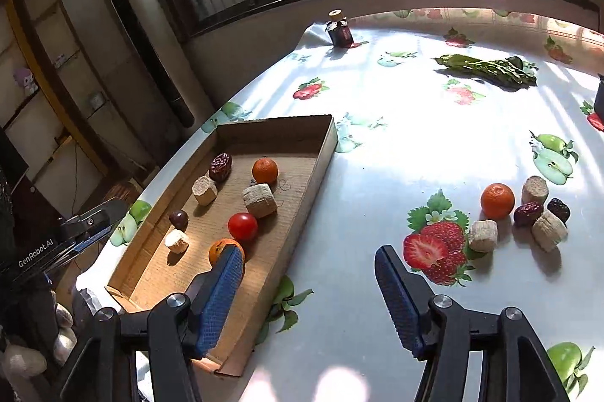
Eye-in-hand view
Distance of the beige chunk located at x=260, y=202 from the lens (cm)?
Close to 25.0 cm.

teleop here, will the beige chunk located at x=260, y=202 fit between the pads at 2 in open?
Yes.

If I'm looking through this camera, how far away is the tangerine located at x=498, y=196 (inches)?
That's 6.8 in.

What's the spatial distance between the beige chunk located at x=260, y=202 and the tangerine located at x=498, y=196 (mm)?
roughly 218 mm

